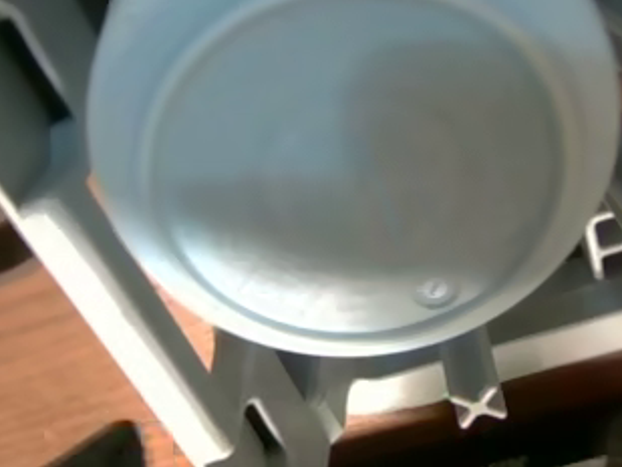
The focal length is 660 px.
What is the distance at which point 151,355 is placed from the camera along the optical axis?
0.406 feet

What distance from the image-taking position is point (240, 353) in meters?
0.156

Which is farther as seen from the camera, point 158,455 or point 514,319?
point 158,455

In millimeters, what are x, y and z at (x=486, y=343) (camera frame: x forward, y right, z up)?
(147, 40, -25)

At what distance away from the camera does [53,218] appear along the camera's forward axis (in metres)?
0.109

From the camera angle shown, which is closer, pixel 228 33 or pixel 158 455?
pixel 228 33

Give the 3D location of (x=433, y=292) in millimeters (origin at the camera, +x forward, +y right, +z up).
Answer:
(76, 14, -7)

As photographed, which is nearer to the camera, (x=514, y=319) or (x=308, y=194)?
(x=308, y=194)

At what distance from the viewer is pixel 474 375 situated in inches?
5.44

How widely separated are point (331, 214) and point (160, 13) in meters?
0.028

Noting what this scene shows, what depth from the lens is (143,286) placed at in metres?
0.123

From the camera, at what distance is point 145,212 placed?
74mm

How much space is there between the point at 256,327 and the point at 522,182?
0.035m

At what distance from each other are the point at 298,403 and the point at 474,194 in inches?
4.76

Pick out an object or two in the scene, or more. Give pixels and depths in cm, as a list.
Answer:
- light blue cup [357, 97]: 6.8 cm

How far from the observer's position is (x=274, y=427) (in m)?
0.161

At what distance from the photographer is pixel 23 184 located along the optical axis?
109 mm
